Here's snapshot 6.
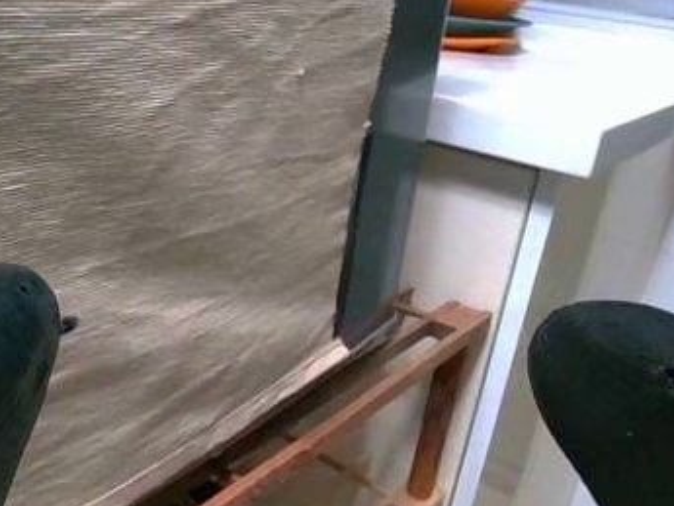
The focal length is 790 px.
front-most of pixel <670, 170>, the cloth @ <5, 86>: The cloth @ <5, 86>.
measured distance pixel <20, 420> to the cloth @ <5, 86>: 6.6 inches.
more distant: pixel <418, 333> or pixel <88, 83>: Pixel <418, 333>.
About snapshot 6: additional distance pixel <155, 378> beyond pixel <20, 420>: 9.3 inches.
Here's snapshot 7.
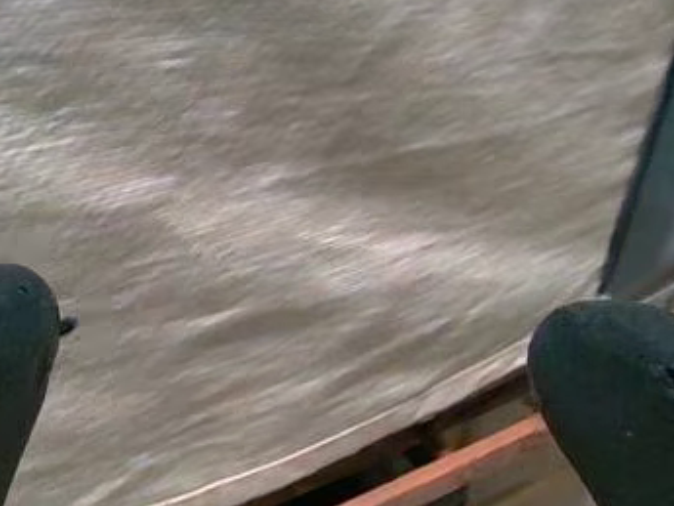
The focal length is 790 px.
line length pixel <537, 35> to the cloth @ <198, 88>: 4.8 inches.
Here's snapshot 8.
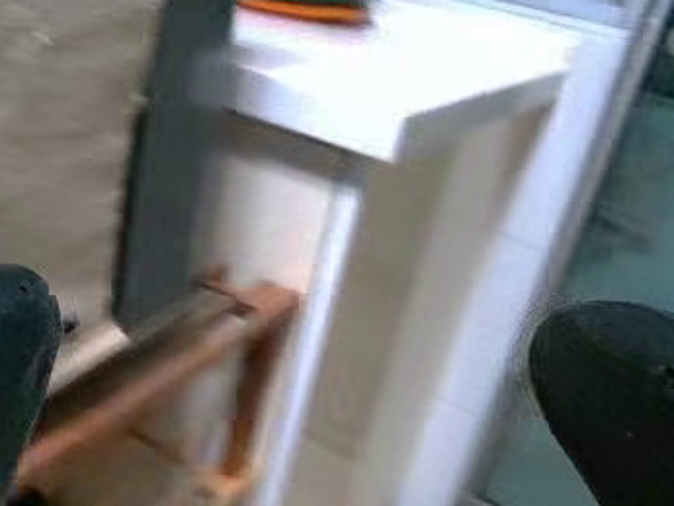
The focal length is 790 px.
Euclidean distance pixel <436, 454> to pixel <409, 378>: 6.0 inches.
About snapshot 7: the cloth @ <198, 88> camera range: 7.6 inches.
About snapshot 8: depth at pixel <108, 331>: 16.4 inches.
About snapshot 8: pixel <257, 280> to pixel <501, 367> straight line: 20.7 inches.
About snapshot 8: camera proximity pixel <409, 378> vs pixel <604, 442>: Pixel <604, 442>.
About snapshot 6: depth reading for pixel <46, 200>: 9.9 inches.
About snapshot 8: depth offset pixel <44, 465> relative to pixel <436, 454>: -28.3 inches.
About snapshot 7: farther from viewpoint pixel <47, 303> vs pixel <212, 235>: Pixel <212, 235>.
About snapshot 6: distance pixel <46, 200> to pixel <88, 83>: 1.6 inches.
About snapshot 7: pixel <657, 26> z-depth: 11.9 inches.
